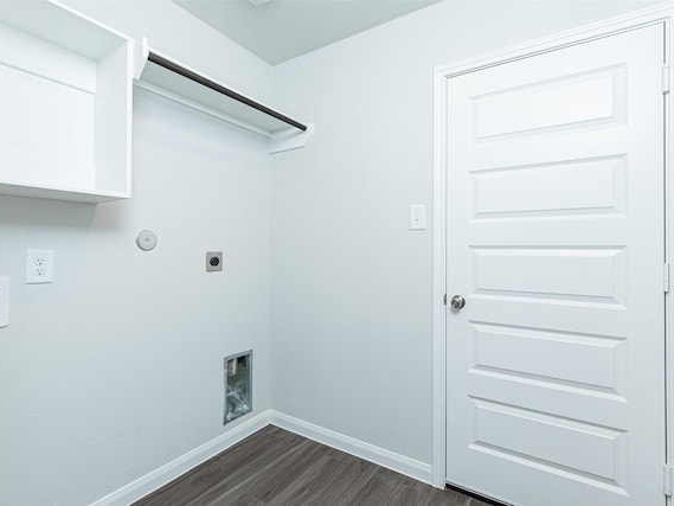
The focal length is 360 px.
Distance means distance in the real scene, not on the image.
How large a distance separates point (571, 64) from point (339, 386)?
1920 mm

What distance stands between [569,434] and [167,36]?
8.41 ft

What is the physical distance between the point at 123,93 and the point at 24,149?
1.30 feet

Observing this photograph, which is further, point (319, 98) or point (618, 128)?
point (319, 98)

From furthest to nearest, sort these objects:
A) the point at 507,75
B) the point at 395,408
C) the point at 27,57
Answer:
the point at 395,408 → the point at 507,75 → the point at 27,57

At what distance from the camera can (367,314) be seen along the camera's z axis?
6.57 ft

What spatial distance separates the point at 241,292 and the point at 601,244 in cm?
180

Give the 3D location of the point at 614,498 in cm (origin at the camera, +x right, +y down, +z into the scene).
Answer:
(109, 96, 143)

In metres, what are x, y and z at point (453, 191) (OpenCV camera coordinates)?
(0.56, -0.30, 1.74)

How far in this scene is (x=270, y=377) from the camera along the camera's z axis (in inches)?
93.9

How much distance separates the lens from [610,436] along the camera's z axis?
1.43 m

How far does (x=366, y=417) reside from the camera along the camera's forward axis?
201cm

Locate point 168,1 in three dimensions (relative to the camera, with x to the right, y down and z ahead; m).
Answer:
(-0.83, -1.23, 1.77)

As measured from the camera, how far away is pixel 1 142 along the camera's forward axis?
4.00ft

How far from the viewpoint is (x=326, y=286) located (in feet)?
7.07

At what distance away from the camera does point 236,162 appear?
6.99 feet

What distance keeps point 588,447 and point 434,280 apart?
0.90 m

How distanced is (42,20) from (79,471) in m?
1.70

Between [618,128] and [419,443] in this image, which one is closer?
[618,128]

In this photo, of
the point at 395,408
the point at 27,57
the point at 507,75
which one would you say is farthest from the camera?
the point at 395,408

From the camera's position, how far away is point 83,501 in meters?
1.48

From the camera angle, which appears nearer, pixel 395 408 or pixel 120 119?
pixel 120 119

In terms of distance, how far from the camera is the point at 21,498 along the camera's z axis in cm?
132
